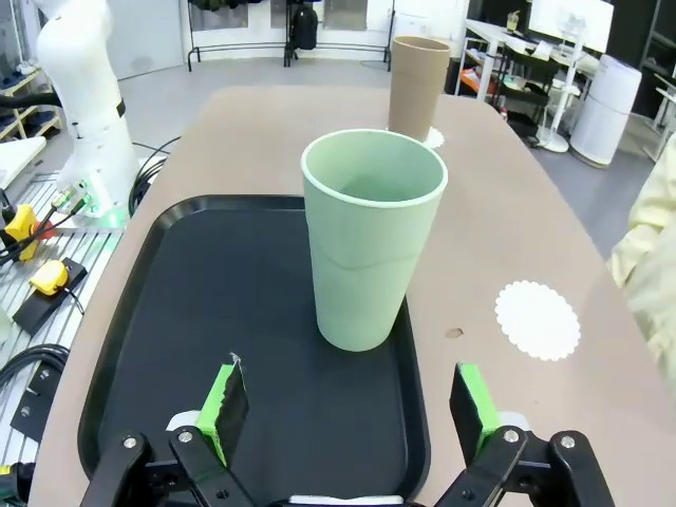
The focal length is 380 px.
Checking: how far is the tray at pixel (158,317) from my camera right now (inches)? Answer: 12.6
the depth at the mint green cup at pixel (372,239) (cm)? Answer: 20.8
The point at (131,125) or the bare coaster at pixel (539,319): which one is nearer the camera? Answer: bare coaster at pixel (539,319)
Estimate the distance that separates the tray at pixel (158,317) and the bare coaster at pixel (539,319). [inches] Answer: 14.4
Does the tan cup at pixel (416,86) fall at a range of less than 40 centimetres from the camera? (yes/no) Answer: no
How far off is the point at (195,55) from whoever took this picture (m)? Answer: 3.407
